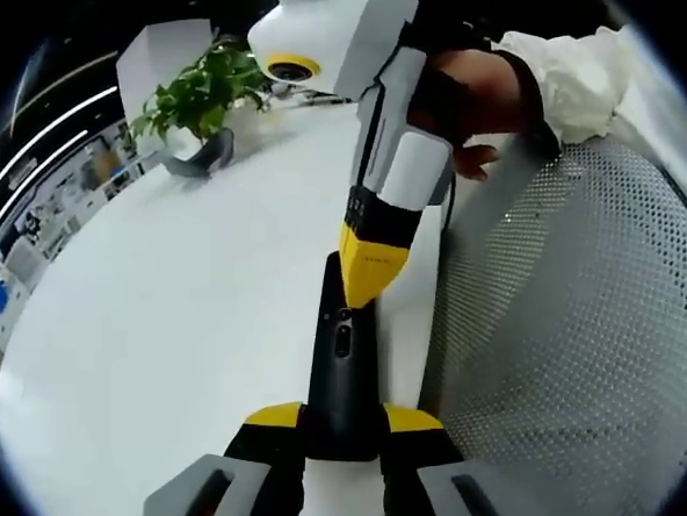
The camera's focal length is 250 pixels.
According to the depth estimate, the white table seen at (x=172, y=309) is 183 mm from the camera.
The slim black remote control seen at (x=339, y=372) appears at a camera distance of 107 mm.
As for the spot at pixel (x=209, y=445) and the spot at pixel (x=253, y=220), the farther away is the spot at pixel (x=253, y=220).
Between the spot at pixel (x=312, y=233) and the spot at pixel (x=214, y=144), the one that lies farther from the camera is the spot at pixel (x=214, y=144).
